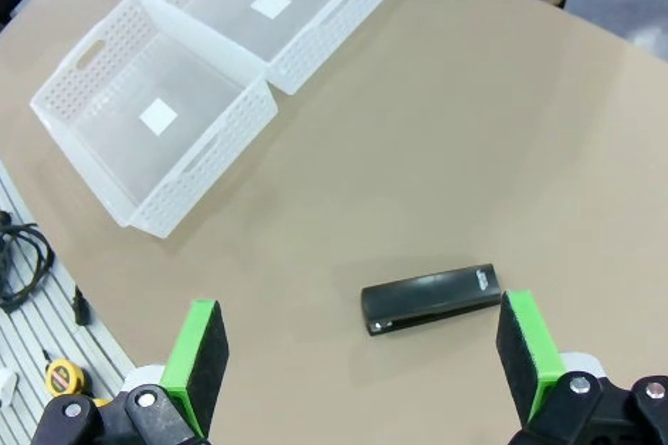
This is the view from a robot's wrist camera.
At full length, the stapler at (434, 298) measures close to 11cm.
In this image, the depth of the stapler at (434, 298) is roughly 40cm.
